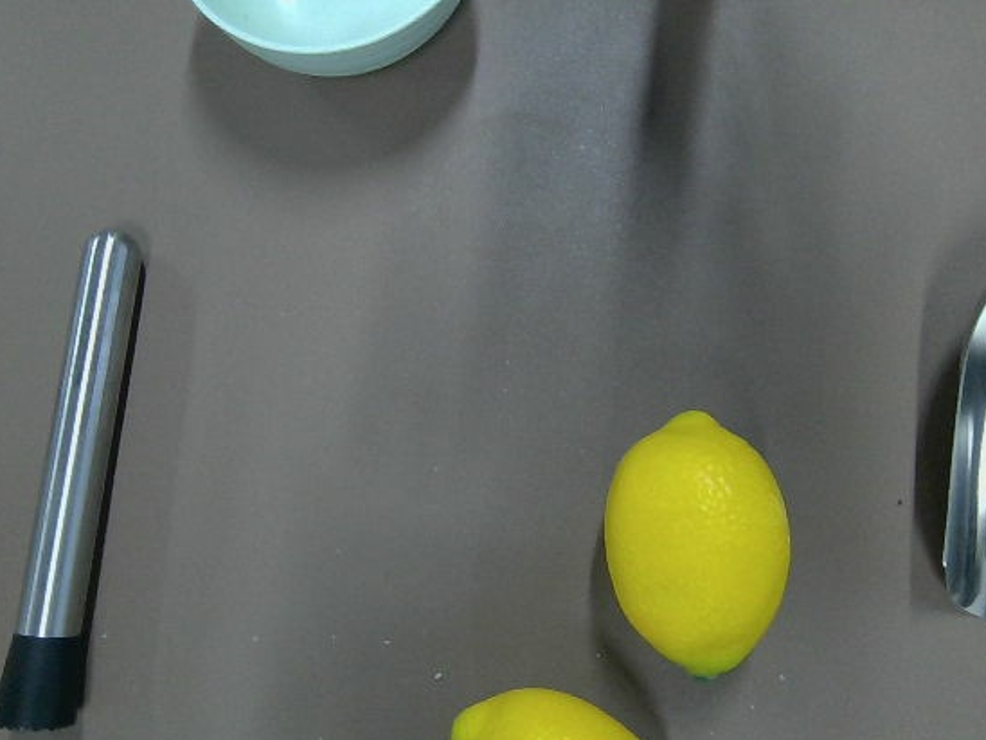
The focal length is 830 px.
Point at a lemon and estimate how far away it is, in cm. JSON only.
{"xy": [697, 541], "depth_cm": 27.6}
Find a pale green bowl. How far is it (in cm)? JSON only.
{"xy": [313, 15], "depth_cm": 38.7}
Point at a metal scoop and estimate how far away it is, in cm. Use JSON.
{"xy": [985, 541], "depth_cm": 31.7}
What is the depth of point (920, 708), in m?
0.318
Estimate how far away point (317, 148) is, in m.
0.381
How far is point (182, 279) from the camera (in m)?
0.376
